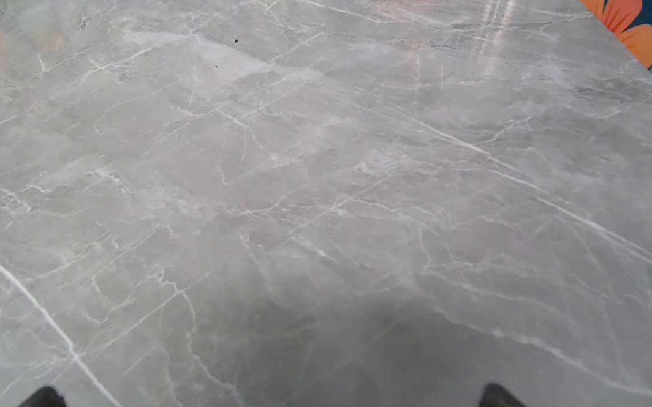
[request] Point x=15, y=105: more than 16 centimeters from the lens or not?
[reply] yes
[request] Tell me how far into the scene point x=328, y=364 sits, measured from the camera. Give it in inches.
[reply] roughly 6.8 inches
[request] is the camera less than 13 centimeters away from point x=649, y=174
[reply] no
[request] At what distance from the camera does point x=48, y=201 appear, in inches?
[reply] roughly 8.2 inches
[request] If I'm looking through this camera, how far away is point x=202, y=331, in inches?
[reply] roughly 7.0 inches
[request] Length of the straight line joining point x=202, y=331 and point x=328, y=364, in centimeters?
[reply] roughly 5.4 centimeters
